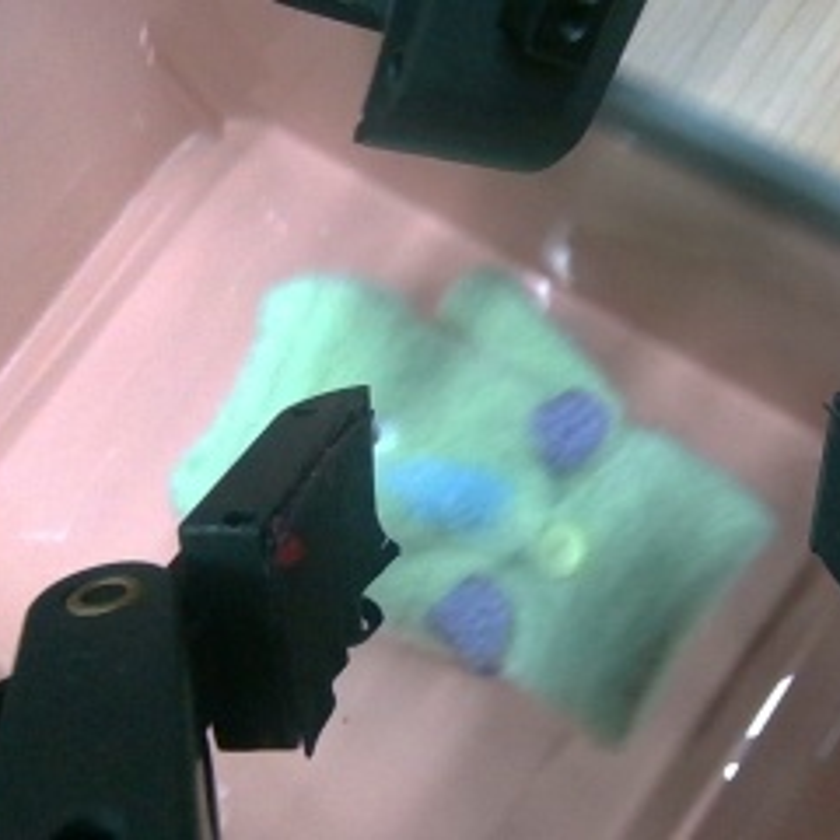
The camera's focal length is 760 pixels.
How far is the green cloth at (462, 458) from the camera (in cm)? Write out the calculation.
True size ≈ 10.8 cm
Edges: (257, 343), (711, 599)
Size in pixels = √((711 - 257)² + (599 - 343)²) = 521 px
Depth = focal length · true size / size in pixels = 760 · 10.8 / 521 = 15.8 cm
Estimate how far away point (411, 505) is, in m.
0.153
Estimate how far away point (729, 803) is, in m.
0.168
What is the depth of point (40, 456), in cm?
22.4
